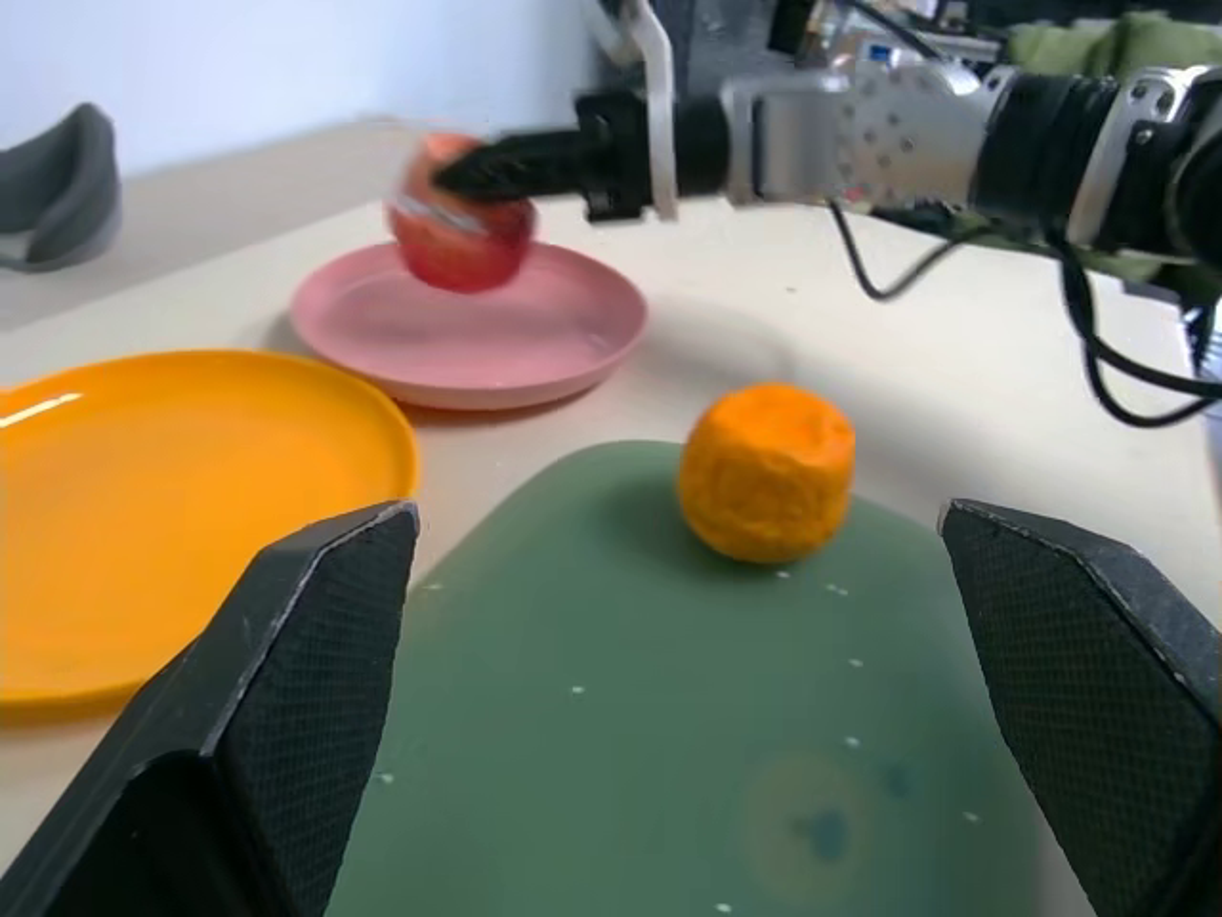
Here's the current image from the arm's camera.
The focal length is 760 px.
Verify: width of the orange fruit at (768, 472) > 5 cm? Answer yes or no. Yes
